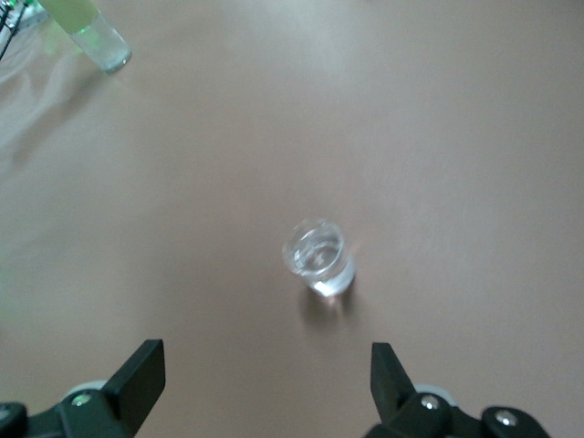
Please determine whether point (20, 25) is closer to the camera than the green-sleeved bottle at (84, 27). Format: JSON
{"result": false}

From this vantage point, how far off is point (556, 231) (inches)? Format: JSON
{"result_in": 10.9}

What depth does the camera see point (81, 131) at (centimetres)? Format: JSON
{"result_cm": 60.9}

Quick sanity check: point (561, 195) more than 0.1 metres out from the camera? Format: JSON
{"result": true}

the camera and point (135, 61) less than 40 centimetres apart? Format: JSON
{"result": false}

